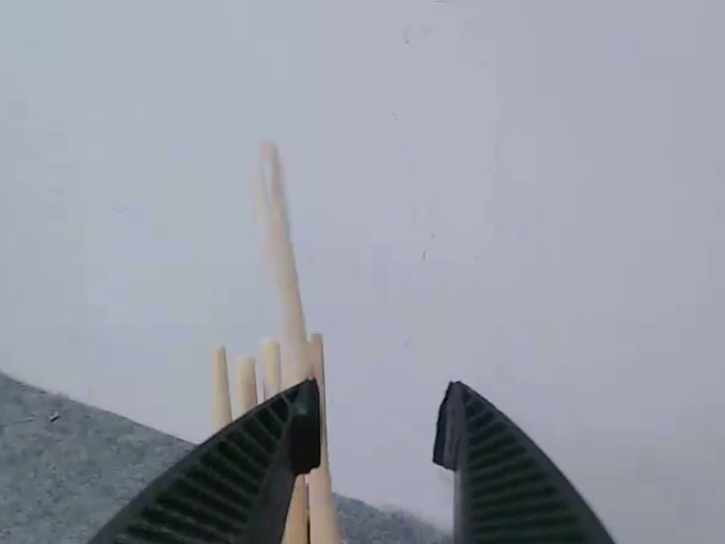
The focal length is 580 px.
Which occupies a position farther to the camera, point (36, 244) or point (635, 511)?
point (36, 244)

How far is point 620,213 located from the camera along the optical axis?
26.3 cm

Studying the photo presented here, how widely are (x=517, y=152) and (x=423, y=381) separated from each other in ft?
0.45

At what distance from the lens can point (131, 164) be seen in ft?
1.18

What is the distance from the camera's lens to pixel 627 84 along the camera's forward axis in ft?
0.80

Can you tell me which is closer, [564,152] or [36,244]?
[564,152]

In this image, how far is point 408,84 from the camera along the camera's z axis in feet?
0.91

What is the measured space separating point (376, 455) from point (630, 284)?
18.2 cm

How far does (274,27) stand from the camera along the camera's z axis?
291 millimetres

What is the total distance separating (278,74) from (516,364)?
0.646 feet

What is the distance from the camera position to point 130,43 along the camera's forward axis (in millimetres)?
324

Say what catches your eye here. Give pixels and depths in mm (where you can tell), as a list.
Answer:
- upright chopsticks [278,270]
- pale wall [517,169]: 273 mm

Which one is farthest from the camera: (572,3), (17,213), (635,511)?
(17,213)

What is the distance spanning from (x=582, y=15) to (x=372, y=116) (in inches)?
3.99

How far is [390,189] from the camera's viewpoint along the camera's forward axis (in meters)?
0.30

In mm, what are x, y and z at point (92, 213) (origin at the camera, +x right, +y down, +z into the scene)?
(-182, -39, 386)

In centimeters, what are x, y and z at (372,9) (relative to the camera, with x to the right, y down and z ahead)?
(0.5, -12.3, 27.2)

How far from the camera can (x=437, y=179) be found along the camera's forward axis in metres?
0.29
